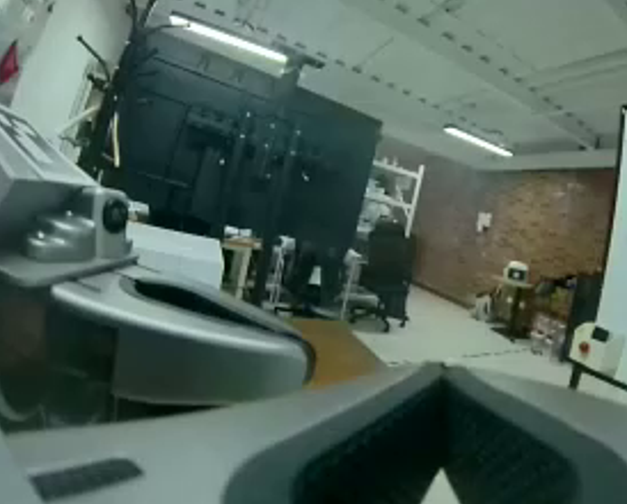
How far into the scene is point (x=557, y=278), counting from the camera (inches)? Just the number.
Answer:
134.6
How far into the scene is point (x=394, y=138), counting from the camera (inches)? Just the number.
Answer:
173.9
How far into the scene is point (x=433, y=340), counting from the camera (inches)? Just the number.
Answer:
134.7
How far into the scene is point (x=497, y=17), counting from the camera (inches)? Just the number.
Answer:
76.2
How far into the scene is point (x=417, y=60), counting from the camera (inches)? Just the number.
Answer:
120.2
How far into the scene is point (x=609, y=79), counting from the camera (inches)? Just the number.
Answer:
78.9
